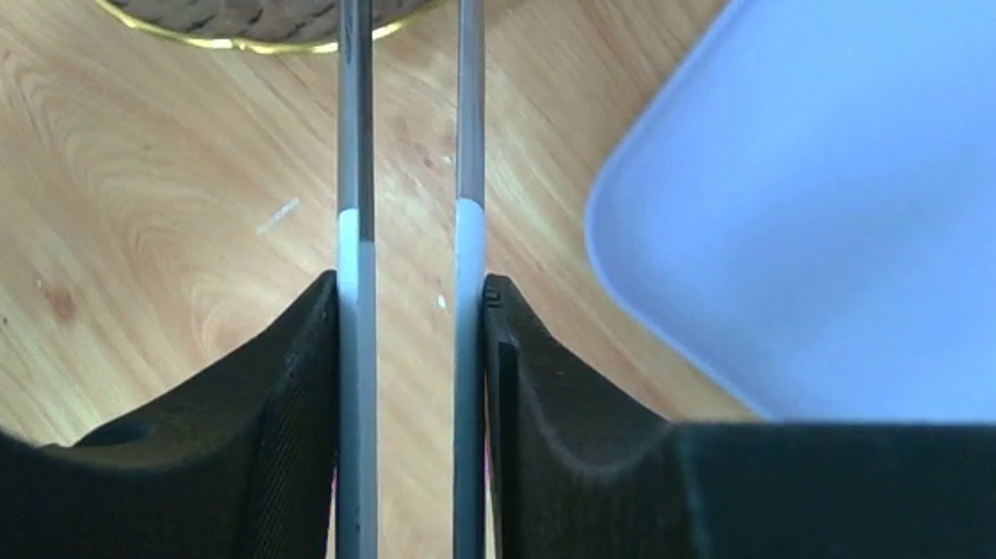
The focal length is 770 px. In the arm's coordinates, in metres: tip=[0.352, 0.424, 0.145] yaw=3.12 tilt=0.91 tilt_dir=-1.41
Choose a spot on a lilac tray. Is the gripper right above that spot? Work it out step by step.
Lilac tray: pixel (948, 129)
Going straight down, the gripper lands at: (513, 258)
Gap right in the picture ≈ 0.136 m
Gap up in the picture ≈ 0.042 m
Picture right, in the arm's axes = (cos(yaw), sin(yaw)) = (cos(3.12), sin(3.12)) = (-1.000, 0.022)
Picture up, in the arm's axes = (-sin(yaw), cos(yaw)) = (-0.022, -1.000)
Move = gap right × picture right + gap up × picture up = 0.136 × (-1.000, 0.022) + 0.042 × (-0.022, -1.000) = (-0.137, -0.039) m
Goal = tip + move = (0.352, 0.424) + (-0.137, -0.039) = (0.215, 0.385) m
Length of the move = √((-0.137)² + (-0.039)²) = 0.142 m
Lined up (within 0.02 m)? 0.142 ≥ 0.02, so no
